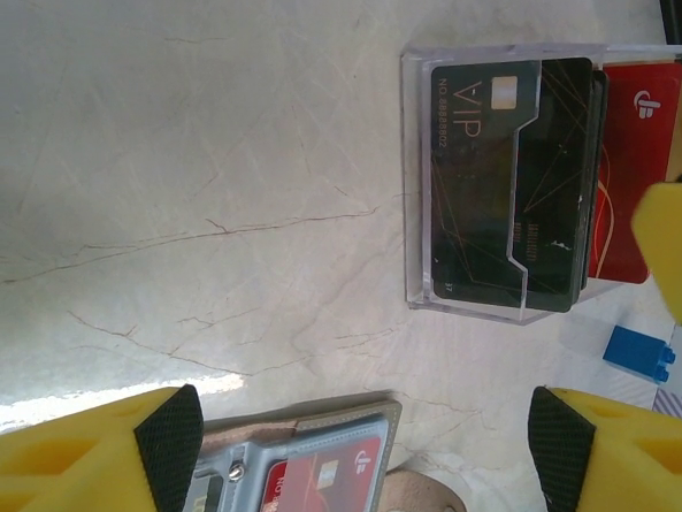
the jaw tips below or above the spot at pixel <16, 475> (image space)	above
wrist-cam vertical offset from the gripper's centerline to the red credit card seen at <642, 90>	5 cm up
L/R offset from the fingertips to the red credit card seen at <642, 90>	11 cm right
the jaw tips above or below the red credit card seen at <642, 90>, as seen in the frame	below
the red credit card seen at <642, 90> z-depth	18 cm
